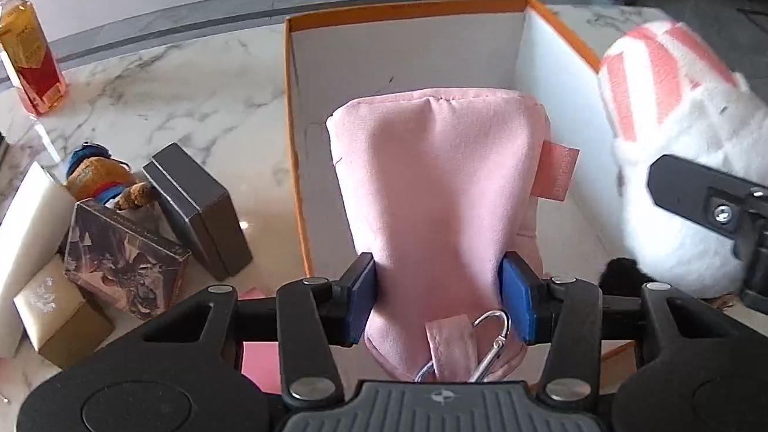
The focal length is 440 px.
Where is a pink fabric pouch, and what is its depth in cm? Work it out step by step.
Location: (435, 169)
Endpoints: (433, 89), (470, 371)
Size in pixels = √((470 − 433)² + (371 − 89)²) = 284 px
True size ≈ 9.8 cm
Depth = focal length × true size / size in pixels = 440 × 9.8 / 284 = 15.2 cm
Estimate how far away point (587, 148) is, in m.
0.32
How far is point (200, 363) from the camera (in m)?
0.06
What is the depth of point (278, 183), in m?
0.34
